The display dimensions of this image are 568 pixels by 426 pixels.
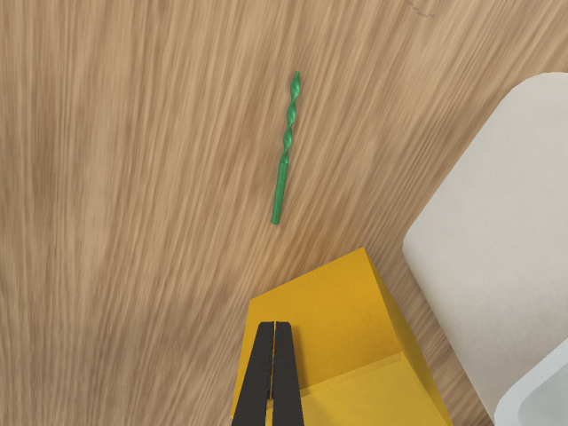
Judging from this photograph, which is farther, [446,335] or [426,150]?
[426,150]

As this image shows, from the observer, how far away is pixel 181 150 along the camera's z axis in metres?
0.128

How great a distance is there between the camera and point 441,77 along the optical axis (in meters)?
0.115

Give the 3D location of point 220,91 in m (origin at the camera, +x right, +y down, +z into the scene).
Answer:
(-0.023, -0.043, 0.119)

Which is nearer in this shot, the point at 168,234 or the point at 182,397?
the point at 168,234

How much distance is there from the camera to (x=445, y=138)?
12.4cm

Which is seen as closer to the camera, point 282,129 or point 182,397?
point 282,129

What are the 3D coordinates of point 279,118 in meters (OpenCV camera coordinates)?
(-0.002, -0.035, 0.122)

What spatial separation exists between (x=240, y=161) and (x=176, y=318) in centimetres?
8.8

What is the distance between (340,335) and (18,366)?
7.31 inches

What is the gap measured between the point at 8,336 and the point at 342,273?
0.576 ft

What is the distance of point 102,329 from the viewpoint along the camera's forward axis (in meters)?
0.170

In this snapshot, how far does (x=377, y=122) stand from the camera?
122 mm

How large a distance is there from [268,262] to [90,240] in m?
0.079

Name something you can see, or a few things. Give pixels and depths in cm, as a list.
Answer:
- cube (348,349): 10.4 cm

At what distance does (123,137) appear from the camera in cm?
12.7

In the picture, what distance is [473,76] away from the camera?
11.5 centimetres

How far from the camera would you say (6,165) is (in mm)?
133
